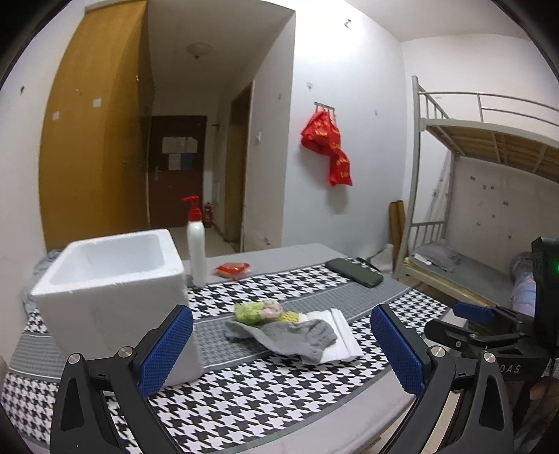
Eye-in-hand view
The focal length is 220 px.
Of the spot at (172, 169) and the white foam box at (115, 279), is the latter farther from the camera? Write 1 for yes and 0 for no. 0
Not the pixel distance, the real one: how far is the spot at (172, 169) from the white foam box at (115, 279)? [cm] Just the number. 384.4
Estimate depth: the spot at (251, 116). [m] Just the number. 1.941
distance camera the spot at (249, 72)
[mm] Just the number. 1915
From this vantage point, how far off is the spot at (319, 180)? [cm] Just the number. 162.0
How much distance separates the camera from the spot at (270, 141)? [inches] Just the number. 64.1
